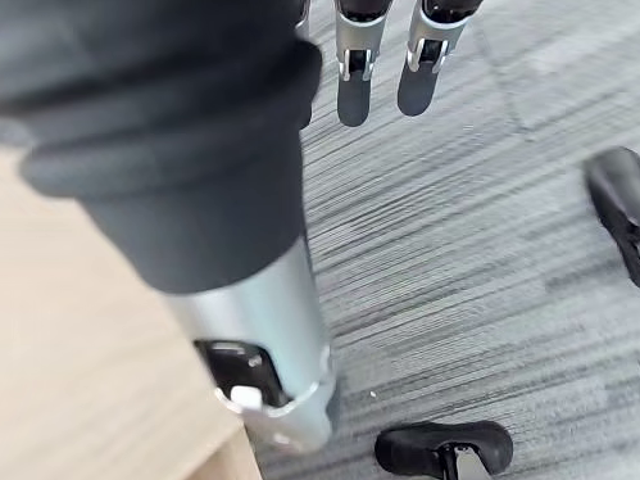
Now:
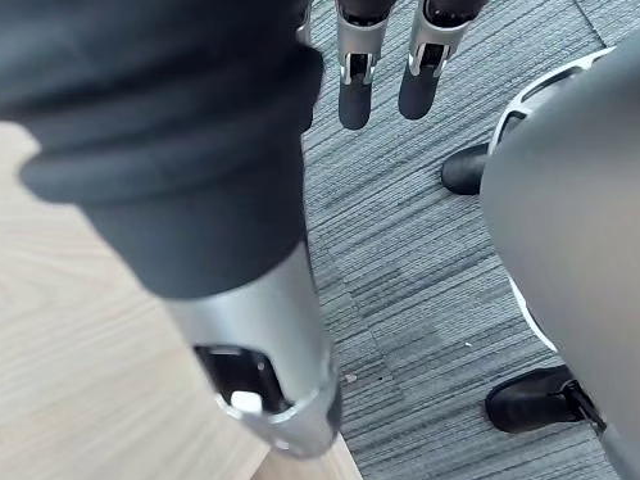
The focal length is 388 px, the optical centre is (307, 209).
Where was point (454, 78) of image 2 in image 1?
[385, 144]
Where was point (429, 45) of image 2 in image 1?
on the gripper
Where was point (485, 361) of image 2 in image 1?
[387, 412]
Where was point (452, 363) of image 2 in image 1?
[358, 411]
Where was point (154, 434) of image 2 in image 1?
[32, 455]
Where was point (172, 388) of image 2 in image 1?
[61, 415]
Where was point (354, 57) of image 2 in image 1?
on the gripper
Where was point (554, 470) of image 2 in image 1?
out of view
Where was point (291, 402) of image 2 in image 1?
on the gripper
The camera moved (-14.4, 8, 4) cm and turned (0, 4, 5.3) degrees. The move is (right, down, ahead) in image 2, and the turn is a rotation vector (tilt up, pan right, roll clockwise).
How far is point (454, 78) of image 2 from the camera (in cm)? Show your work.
Match in image 1: (385, 144)
Lens distortion: small
With the camera's turn undone = (385, 144) rotated by (0, -4, -5.3) degrees = (351, 139)
Disparity in x = 351 - 454 = -103 px
Pixels from centre = 351 - 307 = 44 px
Depth = (focal length * move right - pixels from centre * move ahead) / disparity = (388 * (-14.4) - 44 * 4) / (-103) = (-5587.2 - 176) / (-103) = -5763.2 / (-103) = 56.0 cm
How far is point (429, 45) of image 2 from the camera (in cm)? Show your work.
Match in image 1: it moves with the camera, so can't triangulate
Depth ~ 14.9 cm
